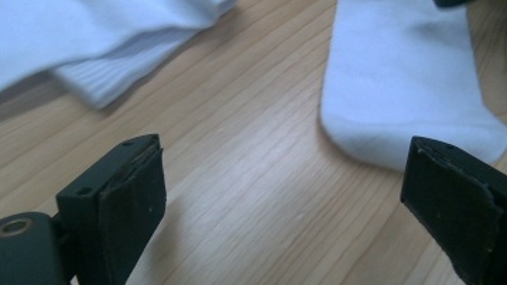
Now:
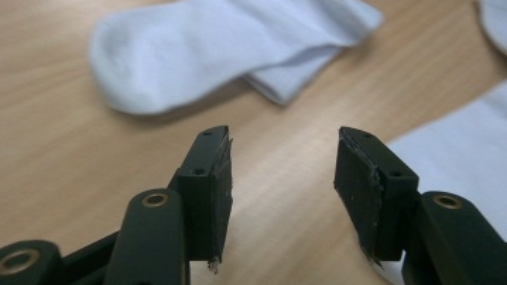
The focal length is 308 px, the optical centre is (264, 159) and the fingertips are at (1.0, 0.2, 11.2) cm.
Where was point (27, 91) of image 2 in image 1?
out of view
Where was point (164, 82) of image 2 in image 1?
out of view
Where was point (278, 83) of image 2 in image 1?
[94, 82]
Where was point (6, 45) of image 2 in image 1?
out of view
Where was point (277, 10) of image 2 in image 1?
out of view
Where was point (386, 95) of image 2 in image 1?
[251, 86]
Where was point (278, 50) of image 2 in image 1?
[99, 37]
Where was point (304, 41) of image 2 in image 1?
[135, 24]
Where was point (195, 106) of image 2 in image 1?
out of view
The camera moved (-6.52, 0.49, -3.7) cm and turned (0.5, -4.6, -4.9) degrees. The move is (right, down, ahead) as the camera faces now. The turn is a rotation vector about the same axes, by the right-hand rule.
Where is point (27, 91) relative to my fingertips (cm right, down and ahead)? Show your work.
Match in image 1: out of view, so can't triangulate
Depth by eye ≈ 16.3 cm
Right of the camera ≈ -12.7 cm
Down from the camera ≈ -3.7 cm
Offset = (right, down, depth) - fingertips = (-12.7, -3.7, 16.3) - (1.0, 0.2, 11.2) = (-13.7, -3.9, 5.1) cm
Would the fingertips close on that exact spot? no
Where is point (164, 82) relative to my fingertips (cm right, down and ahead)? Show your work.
Match in image 1: out of view, so can't triangulate
Depth by eye ≈ 16.4 cm
Right of the camera = (x - centre x) × depth / focal length = (164 - 264) × 16.4 / 308 = -5.3 cm
Down from the camera = (y - centre y) × depth / focal length = (82 - 159) × 16.4 / 308 = -4.1 cm
Offset = (right, down, depth) - fingertips = (-5.3, -4.1, 16.4) - (1.0, 0.2, 11.2) = (-6.3, -4.3, 5.2) cm
Would the fingertips close on that exact spot? no
